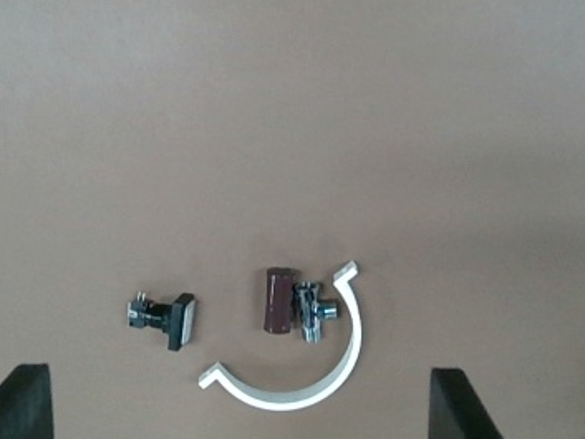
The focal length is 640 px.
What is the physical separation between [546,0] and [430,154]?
0.185 m

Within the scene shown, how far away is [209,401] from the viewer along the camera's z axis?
0.689 meters

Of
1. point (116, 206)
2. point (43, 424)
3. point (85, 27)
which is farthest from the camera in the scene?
point (116, 206)

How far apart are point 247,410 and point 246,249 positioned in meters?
0.173

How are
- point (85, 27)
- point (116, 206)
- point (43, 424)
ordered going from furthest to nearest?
point (116, 206)
point (85, 27)
point (43, 424)

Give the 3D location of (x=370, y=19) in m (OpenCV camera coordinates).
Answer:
(0.075, -0.194, 0.606)

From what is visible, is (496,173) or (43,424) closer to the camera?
(43,424)

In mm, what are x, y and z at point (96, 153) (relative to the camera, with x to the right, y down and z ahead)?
(-194, -66, 631)

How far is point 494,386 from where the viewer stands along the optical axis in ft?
2.261

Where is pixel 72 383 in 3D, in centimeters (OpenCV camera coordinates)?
(-23.1, 17.0, 68.3)

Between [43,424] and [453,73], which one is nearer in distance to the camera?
[43,424]

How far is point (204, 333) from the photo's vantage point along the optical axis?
0.673m

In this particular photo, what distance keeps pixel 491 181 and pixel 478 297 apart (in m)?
0.120

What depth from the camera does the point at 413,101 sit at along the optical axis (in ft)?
2.047

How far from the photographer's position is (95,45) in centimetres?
60.8

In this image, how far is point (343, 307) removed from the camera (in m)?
0.667

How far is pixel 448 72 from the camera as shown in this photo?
0.618m

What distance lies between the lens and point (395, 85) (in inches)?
24.41

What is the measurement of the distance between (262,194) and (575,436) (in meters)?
0.420

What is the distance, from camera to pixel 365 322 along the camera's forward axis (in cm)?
67.2

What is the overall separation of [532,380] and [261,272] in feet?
1.003

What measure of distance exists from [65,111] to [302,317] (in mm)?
311
